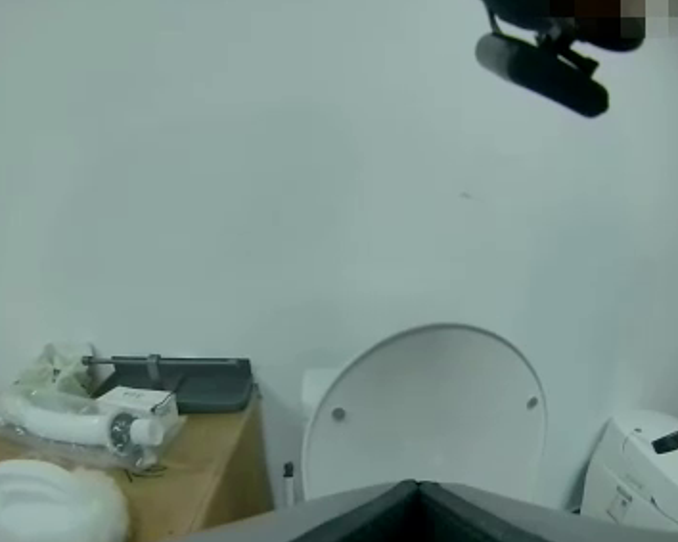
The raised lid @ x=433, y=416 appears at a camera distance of 312 mm.
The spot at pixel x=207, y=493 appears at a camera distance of 245 mm.
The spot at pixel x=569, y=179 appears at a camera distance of 543 mm.
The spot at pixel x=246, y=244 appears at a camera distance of 519 mm.
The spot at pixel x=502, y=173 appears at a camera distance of 537 mm.
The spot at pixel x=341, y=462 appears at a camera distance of 299 mm.
